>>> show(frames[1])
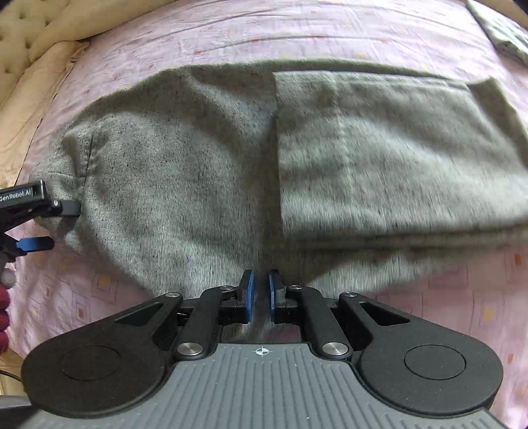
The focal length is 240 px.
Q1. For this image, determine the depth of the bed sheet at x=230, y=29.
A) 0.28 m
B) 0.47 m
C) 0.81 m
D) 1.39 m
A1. A)

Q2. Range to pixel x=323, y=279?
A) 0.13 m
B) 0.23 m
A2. A)

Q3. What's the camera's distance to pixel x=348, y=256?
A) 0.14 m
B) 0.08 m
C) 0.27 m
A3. A)

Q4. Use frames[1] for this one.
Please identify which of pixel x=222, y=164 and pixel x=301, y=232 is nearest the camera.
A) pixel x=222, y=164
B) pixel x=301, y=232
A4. B)

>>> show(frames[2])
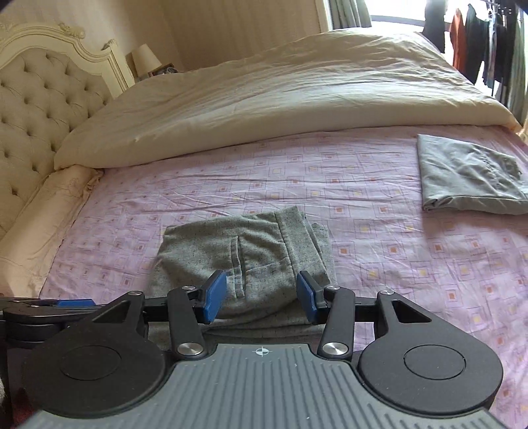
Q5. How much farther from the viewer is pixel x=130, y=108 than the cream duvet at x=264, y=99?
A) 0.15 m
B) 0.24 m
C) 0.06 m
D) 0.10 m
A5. B)

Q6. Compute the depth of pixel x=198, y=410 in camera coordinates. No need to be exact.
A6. 0.04 m

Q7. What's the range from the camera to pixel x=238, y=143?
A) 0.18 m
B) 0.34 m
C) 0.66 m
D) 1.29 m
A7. C)

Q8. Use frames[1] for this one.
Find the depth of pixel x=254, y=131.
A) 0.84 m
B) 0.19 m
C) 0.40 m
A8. B)

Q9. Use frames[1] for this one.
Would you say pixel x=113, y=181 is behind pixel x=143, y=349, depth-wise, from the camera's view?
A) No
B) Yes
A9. B)

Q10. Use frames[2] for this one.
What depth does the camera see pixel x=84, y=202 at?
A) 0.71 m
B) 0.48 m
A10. A)

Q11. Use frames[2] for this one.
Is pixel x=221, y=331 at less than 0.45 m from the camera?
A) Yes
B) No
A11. A)

